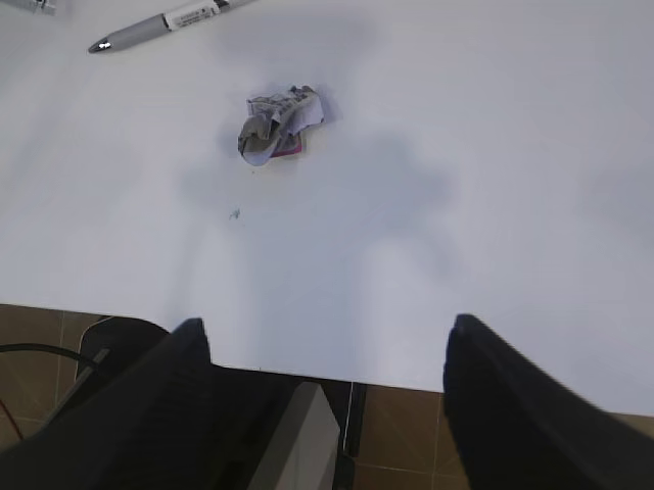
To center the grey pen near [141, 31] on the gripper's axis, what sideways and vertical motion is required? 111 mm left and 53 mm up
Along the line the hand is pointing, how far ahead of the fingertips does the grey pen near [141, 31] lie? 247 mm
